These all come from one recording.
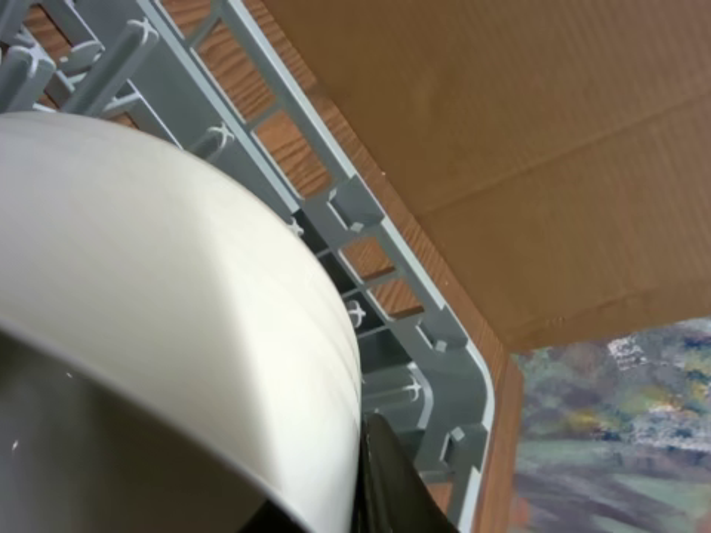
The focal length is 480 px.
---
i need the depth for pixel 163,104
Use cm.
That's 26.1 cm.
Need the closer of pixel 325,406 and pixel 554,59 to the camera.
Pixel 325,406 is closer.
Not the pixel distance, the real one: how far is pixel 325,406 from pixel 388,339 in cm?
Approximately 22.9 cm.
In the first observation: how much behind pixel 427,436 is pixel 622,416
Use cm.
My estimate is 29.6 cm.
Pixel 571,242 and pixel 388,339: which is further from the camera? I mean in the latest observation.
The more distant is pixel 571,242.
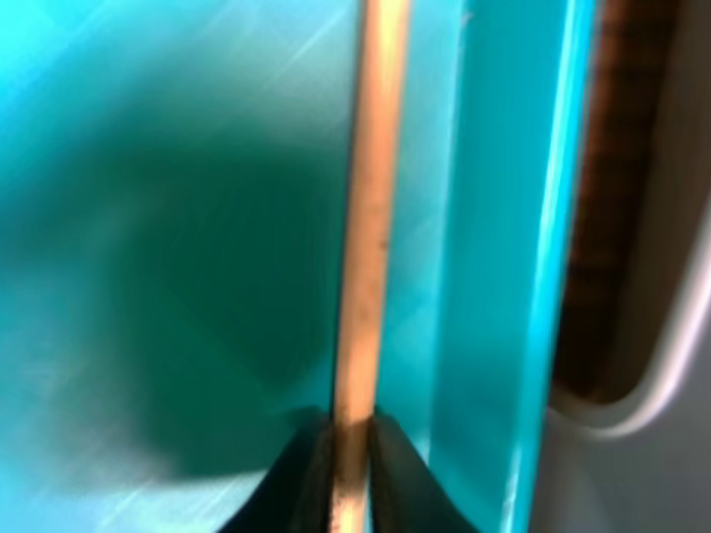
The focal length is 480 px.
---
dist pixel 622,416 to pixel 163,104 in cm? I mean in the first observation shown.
My estimate is 60.1 cm.
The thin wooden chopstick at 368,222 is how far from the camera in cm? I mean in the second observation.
About 8.1 cm.
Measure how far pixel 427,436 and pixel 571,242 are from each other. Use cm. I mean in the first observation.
Close to 26.8 cm.
